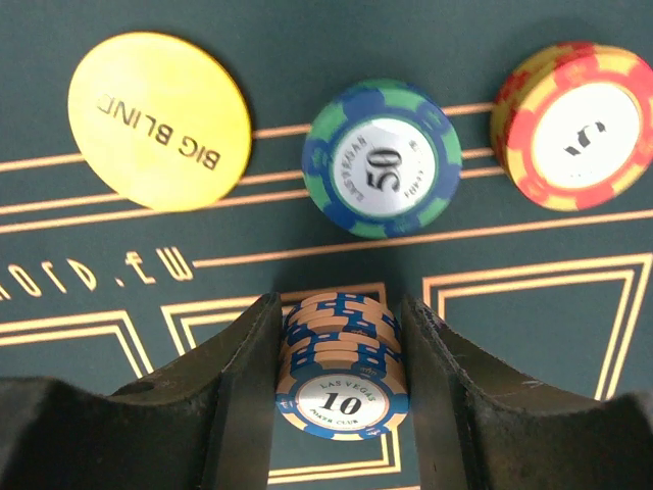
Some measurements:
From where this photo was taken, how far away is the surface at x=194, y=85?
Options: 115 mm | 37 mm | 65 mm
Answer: 115 mm
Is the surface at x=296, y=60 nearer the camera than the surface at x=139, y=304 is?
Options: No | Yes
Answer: Yes
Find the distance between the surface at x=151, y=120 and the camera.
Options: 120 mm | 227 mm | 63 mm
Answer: 120 mm
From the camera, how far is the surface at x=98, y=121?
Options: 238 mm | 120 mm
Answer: 120 mm
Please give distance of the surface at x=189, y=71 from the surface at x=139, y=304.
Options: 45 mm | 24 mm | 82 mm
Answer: 82 mm
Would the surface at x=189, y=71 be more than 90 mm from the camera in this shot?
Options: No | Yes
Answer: Yes
